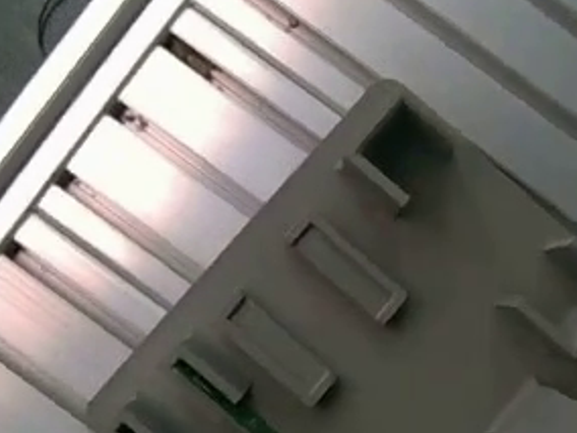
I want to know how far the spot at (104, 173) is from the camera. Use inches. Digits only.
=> 14.8
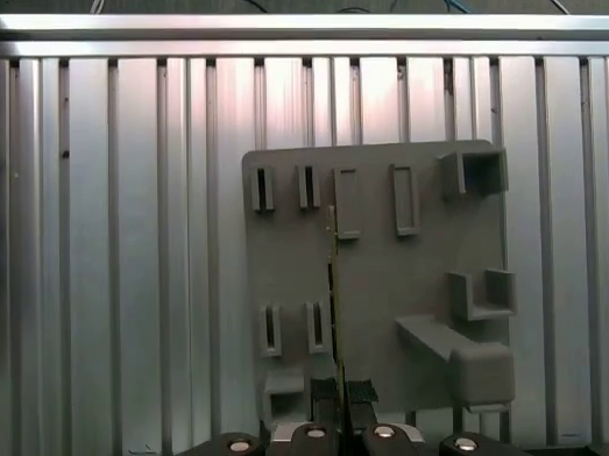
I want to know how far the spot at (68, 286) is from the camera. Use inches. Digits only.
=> 14.7
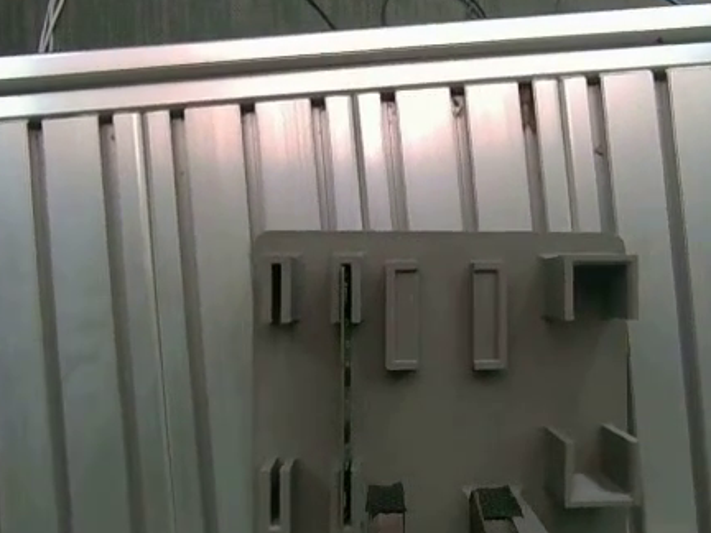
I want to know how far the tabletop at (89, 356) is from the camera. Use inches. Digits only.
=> 14.6
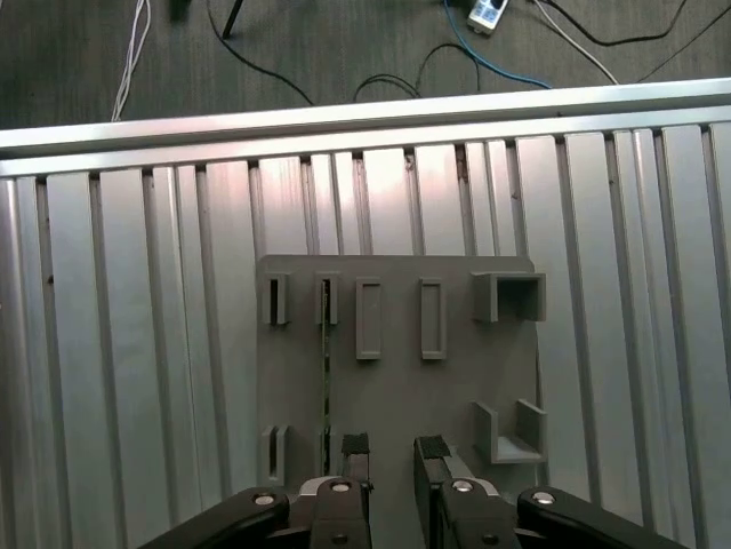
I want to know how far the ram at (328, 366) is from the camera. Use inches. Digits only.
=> 13.0
